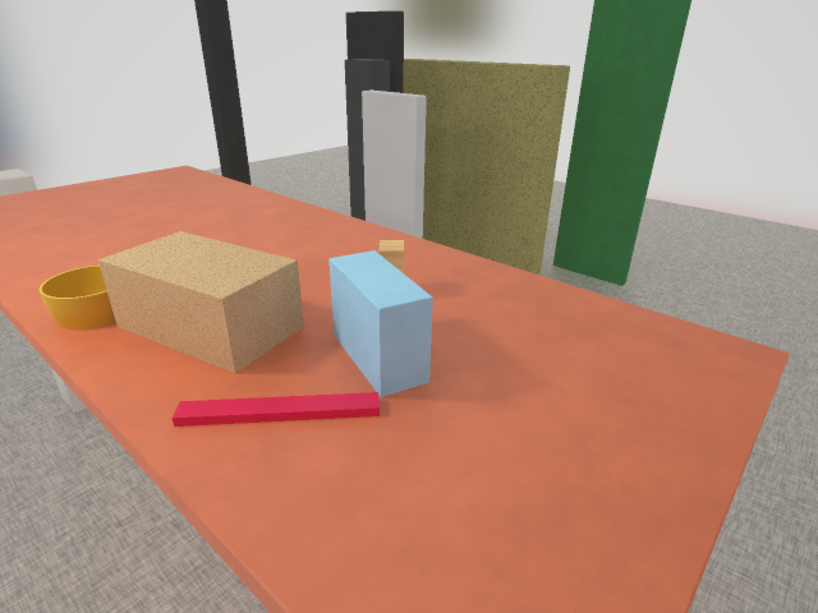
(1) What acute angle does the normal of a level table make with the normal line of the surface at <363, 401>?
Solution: 1°.
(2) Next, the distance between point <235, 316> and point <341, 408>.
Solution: 16 cm.
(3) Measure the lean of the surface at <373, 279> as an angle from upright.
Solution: 90°.
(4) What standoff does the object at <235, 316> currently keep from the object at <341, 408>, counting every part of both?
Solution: 6 cm.
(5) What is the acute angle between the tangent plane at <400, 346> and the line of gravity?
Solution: 0°.
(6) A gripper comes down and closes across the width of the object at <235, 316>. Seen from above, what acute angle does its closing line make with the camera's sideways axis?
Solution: 62°.
